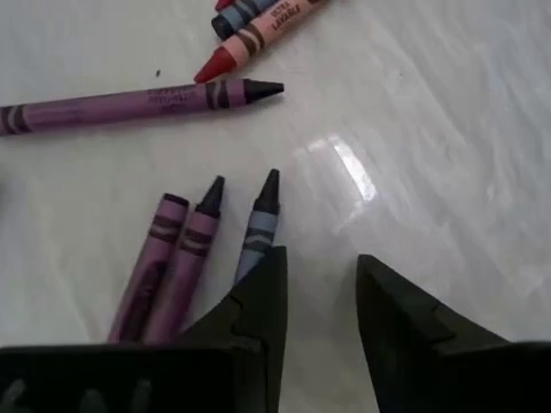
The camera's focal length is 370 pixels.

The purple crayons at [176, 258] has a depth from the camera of 0.10 m.
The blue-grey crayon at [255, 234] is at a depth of 0.11 m.
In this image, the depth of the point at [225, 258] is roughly 0.11 m.
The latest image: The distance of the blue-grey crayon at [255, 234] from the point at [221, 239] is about 0.01 m.
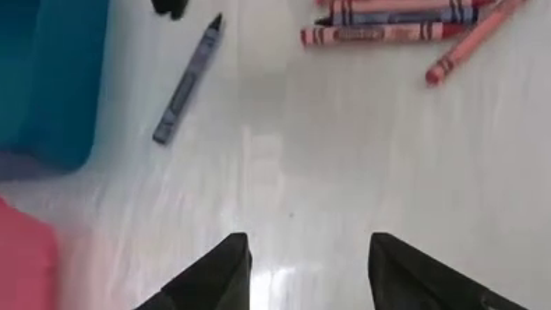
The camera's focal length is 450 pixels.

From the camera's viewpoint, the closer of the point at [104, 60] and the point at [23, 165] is the point at [23, 165].
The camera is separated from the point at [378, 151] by 0.26 m.
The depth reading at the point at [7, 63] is 0.34 m.
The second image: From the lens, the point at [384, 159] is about 0.26 m away.
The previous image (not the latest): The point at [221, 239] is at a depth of 0.11 m.
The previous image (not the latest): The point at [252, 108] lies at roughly 0.12 m from the camera.
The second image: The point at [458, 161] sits 0.25 m from the camera.
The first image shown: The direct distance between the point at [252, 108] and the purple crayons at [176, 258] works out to 0.05 m.
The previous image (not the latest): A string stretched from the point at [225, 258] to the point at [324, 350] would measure 0.04 m.
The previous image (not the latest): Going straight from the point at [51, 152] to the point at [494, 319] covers 0.14 m.
